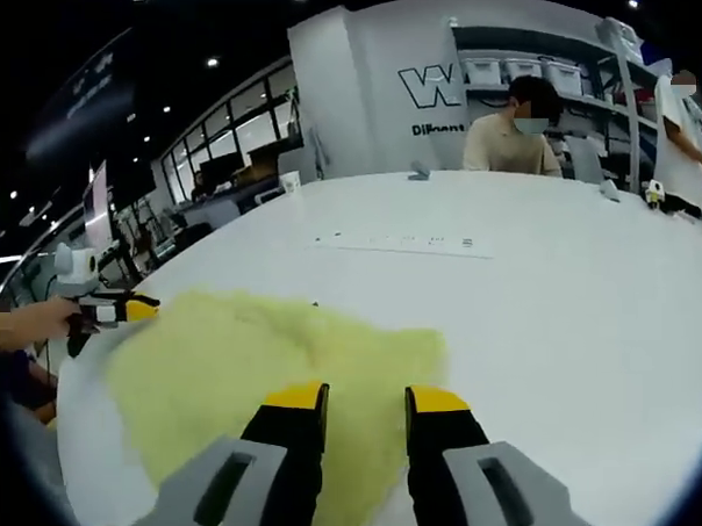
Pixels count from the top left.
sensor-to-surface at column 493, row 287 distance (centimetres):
21.1
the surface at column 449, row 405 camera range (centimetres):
8.0
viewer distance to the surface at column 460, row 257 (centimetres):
27.3
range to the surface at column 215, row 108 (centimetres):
353.6
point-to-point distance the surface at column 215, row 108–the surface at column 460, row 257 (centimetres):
522.7
